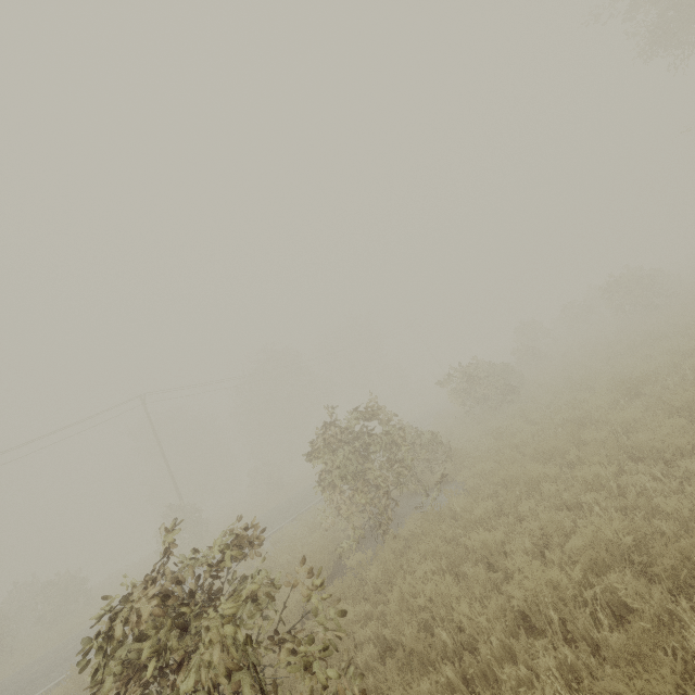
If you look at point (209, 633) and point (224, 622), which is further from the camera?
point (224, 622)

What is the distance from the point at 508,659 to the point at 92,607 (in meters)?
26.7

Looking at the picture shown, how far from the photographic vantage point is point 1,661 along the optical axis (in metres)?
17.8

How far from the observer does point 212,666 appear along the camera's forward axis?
3031 millimetres

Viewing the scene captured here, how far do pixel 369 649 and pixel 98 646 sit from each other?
3.57 meters

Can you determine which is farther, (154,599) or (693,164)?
(693,164)

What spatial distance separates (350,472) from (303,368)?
32458 mm

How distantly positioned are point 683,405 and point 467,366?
11006mm

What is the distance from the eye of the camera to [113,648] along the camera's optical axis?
3426 mm

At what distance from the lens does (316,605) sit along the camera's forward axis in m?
4.28

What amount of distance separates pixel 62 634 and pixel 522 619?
77.8 feet

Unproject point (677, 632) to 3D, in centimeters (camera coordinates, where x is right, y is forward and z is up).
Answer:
(298, 314, -258)

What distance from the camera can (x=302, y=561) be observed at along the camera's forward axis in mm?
4676

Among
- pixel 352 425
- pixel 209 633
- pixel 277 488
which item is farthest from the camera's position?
pixel 277 488

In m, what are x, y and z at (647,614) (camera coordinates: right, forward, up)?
(2.68, 3.10, -2.38)

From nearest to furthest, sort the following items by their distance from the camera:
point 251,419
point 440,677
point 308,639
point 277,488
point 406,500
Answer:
point 308,639
point 440,677
point 406,500
point 277,488
point 251,419

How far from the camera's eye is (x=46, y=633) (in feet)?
65.8

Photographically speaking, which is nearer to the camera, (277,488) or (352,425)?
(352,425)

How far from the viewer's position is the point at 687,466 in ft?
17.4

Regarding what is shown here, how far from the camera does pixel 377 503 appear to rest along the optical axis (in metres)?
9.48

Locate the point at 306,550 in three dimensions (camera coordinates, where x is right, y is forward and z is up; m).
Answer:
(-1.29, 11.04, -6.43)
